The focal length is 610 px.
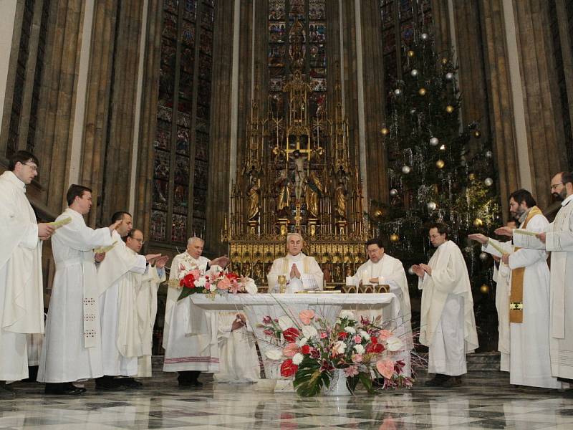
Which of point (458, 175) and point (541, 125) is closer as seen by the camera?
point (541, 125)

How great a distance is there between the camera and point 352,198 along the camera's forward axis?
1252cm

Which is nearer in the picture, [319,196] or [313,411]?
[313,411]

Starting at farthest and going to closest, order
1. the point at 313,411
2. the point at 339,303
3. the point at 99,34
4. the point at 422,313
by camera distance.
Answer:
the point at 99,34
the point at 422,313
the point at 339,303
the point at 313,411

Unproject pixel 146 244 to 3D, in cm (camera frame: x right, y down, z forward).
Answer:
(-296, 61, 1293)

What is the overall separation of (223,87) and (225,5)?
2294 millimetres

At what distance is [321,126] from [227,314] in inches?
290

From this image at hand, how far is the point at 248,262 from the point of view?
11.8 meters

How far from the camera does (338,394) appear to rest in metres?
4.71

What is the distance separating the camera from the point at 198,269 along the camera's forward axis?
5.84 m

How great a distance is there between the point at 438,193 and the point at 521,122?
1900 millimetres

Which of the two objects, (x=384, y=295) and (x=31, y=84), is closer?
(x=384, y=295)

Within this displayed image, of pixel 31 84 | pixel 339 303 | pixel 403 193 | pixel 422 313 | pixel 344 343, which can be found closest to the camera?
pixel 344 343

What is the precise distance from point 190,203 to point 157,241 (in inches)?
51.8

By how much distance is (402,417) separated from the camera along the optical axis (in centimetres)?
330

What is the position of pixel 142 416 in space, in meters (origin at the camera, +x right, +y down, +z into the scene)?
(-0.78, 1.09, 3.31)

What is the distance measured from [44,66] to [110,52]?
2.38 m

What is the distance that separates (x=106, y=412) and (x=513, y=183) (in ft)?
27.9

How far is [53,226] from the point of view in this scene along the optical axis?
4777mm

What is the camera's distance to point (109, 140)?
12.0m

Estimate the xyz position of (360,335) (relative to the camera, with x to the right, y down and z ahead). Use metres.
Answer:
(0.55, 0.90, 4.58)

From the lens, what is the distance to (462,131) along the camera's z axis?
12.8 m

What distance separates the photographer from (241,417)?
3311mm
